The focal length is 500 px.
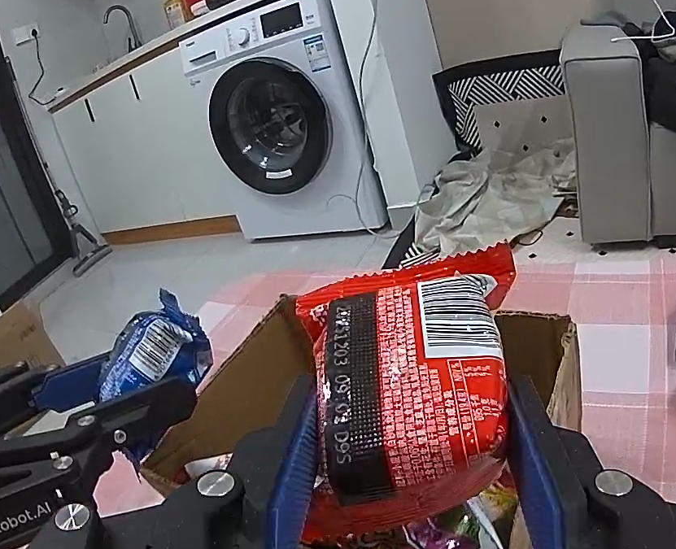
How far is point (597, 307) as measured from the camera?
0.43 meters

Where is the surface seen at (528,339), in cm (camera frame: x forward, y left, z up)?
(27.9, -11.2, -3.9)

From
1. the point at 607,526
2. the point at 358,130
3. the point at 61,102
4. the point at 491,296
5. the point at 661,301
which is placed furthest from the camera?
the point at 61,102

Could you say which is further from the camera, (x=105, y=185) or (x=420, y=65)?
(x=105, y=185)

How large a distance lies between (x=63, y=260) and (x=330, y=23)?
2.32 metres

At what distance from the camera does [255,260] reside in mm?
2259

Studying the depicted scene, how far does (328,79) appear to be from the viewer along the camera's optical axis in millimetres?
1877

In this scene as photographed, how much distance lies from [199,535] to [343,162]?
2065 mm

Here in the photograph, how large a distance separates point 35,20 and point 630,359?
3576 millimetres

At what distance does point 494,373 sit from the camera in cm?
10.3

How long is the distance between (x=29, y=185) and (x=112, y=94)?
2.883 ft

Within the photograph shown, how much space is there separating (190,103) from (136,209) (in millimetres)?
926

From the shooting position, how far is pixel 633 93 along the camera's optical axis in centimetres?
107.7

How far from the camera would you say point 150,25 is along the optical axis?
269.5cm

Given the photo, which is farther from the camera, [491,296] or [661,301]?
[661,301]

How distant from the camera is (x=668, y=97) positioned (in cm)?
102.8

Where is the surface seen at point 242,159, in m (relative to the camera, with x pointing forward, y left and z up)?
(2.178, 0.437, 0.513)

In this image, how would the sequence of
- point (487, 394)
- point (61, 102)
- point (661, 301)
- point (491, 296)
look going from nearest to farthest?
point (487, 394) < point (491, 296) < point (661, 301) < point (61, 102)

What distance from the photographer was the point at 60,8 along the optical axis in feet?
8.69

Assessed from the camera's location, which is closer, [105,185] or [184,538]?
[184,538]

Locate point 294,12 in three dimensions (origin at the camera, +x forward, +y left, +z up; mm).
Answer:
(1768, 199, 1023)

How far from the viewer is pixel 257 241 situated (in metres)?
2.46

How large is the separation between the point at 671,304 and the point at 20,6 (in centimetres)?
360.3
